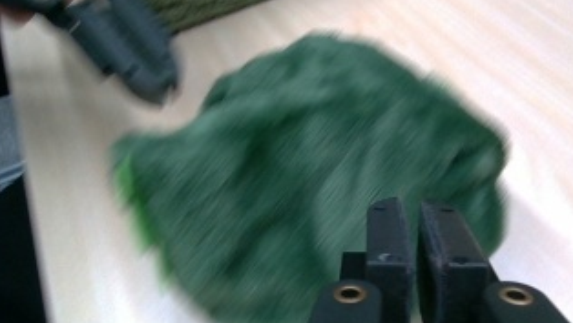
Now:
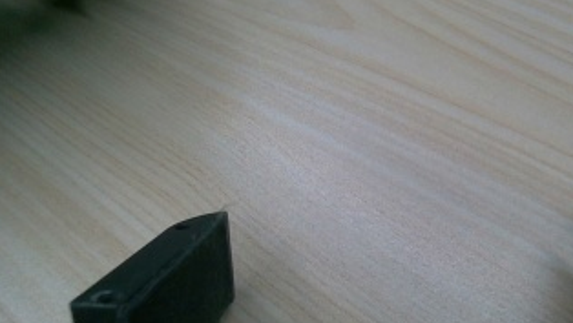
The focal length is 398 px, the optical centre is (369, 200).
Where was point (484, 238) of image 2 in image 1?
out of view
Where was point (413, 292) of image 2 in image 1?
out of view
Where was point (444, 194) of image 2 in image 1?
out of view
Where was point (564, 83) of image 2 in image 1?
out of view
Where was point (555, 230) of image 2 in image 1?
out of view
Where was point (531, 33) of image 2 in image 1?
out of view
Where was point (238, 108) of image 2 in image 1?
out of view
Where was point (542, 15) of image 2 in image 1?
out of view
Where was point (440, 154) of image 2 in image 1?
out of view
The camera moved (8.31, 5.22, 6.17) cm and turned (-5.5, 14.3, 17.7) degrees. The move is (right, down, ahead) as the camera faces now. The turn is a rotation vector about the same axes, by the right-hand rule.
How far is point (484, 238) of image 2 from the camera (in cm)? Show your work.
Same point in image 1: out of view, so can't triangulate
Estimated depth ≈ 10.7 cm
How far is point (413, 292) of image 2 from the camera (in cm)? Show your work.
Same point in image 1: out of view, so can't triangulate
Estimated depth ≈ 10.0 cm
